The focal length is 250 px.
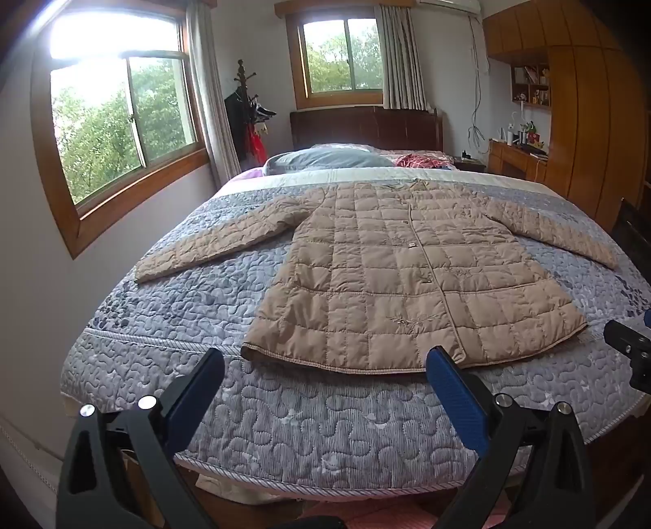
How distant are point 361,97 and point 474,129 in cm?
144.4

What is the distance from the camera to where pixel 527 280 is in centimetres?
30.5

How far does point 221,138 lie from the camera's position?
1767mm

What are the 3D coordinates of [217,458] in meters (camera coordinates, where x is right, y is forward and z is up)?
(-0.110, 0.189, -0.187)

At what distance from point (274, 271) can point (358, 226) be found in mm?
188

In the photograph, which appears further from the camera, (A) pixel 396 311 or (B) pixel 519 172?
(B) pixel 519 172

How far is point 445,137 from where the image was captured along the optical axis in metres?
2.412

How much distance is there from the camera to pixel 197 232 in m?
0.589

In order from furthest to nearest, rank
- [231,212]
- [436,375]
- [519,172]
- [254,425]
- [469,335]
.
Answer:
[519,172] → [231,212] → [469,335] → [254,425] → [436,375]

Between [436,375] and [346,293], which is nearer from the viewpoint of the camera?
[436,375]

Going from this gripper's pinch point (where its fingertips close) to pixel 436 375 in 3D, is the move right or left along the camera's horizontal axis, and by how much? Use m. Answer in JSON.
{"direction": "right", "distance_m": 0.050}

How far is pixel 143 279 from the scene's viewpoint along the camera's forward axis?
0.434m

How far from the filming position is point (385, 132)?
2440 mm

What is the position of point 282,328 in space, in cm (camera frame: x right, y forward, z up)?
(-4.8, 28.3, -6.0)

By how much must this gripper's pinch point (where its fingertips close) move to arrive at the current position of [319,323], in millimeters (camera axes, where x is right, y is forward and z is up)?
(-6, 166, -22)

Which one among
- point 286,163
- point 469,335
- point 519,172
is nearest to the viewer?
point 469,335

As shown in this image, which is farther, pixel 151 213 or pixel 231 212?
pixel 151 213

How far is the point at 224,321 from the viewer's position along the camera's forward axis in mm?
342

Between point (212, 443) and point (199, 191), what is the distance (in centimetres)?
195.5

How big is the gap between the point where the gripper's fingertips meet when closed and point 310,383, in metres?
0.151

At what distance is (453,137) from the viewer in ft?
7.863

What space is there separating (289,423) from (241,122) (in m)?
2.570

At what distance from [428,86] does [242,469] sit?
130.45 inches

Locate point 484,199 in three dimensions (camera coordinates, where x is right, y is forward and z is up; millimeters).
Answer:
(430, 549, 207)

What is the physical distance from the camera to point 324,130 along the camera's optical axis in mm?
2527

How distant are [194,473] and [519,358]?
407 millimetres

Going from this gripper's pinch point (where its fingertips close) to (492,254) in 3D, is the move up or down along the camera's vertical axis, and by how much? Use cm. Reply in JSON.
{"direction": "up", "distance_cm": 7.4}
